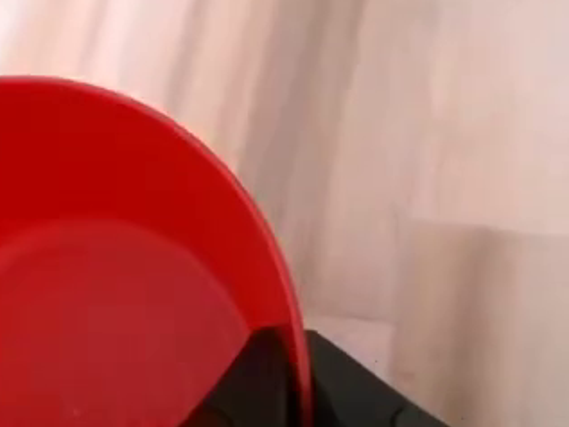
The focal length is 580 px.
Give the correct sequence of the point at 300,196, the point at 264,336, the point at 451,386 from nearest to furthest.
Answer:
the point at 264,336
the point at 451,386
the point at 300,196

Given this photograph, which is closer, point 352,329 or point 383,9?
point 352,329

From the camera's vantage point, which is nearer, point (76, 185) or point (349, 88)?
point (76, 185)

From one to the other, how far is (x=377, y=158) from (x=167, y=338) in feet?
0.231

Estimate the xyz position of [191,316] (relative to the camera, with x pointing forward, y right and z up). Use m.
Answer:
(0.118, -0.019, -0.021)

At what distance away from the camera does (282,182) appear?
0.501ft

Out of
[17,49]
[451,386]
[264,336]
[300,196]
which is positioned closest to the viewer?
[264,336]

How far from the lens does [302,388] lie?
85mm

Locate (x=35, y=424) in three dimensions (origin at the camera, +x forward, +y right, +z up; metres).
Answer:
(0.115, -0.052, -0.044)

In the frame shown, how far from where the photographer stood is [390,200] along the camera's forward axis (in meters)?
0.146

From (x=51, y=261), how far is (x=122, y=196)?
0.93 inches

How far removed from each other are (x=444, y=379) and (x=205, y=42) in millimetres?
114

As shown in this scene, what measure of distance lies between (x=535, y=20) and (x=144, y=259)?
4.62 inches

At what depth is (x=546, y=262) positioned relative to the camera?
0.135 meters

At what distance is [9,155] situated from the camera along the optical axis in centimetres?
11.4

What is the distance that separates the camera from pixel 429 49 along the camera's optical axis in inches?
6.34

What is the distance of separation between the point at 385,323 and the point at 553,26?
0.292 ft

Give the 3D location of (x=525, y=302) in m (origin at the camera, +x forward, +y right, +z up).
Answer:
(0.133, 0.053, -0.020)

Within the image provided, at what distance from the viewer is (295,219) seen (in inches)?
5.84

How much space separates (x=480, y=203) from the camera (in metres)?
0.143

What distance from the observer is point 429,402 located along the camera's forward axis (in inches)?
5.01

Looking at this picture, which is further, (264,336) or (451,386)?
(451,386)

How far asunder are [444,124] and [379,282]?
44 mm
